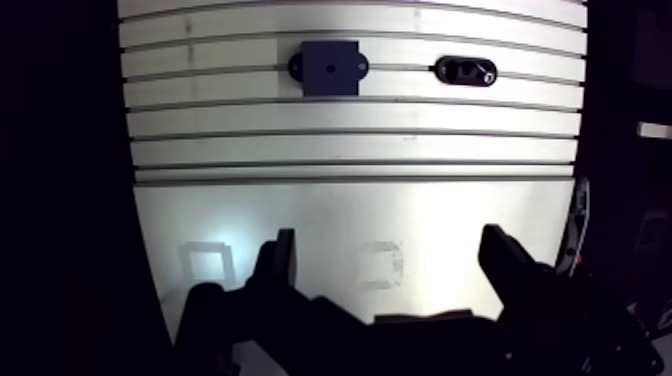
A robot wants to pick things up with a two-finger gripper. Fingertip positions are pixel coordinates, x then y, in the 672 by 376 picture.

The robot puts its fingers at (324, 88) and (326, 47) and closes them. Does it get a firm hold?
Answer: No

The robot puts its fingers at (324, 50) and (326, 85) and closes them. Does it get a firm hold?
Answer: No

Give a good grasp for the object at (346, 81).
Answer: [[297, 68], [362, 67]]

